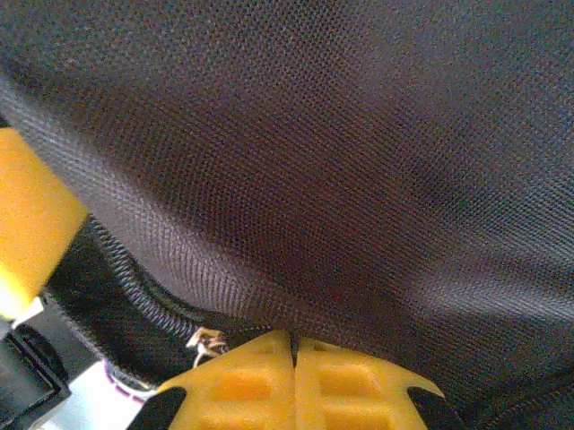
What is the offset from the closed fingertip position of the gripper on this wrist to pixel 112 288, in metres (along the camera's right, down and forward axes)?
(-0.049, -0.016, 0.002)

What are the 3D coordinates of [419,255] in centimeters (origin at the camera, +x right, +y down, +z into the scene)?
(3.5, 1.0, 9.2)

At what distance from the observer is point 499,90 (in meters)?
0.087

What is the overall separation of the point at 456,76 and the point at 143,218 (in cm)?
8.0

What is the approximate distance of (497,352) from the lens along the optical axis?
0.324 ft

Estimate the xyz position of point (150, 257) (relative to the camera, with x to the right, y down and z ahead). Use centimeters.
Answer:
(-2.9, 0.8, 7.4)

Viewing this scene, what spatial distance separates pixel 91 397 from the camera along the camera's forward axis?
413 millimetres

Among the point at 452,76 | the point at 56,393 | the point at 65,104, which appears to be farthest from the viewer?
the point at 56,393

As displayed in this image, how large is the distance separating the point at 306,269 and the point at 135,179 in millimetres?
40

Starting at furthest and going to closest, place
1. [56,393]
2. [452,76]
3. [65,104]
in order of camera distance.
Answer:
1. [56,393]
2. [452,76]
3. [65,104]

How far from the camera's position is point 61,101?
62 mm

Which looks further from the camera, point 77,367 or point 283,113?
point 77,367

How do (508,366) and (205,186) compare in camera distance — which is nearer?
(205,186)

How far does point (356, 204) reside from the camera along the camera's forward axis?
0.086 m

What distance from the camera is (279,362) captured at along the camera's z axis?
0.071 m

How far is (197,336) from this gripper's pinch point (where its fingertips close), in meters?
0.027

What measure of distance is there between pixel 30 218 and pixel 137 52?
38 millimetres

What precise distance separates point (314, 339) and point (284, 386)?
0.055ft

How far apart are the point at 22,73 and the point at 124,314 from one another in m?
0.064

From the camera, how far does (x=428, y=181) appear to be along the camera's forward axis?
91 millimetres

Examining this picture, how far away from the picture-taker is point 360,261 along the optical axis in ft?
0.287

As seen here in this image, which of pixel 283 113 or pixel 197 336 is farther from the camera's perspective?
pixel 197 336

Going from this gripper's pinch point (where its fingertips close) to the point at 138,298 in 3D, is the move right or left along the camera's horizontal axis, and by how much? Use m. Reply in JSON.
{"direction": "left", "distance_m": 0.042}

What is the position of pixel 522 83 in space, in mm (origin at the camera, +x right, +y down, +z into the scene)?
(58, -33, 87)

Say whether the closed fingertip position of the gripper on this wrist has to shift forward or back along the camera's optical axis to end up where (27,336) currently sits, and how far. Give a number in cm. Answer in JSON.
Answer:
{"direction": "forward", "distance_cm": 17.3}

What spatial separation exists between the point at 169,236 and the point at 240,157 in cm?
2.1

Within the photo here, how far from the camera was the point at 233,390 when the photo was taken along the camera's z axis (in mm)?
70
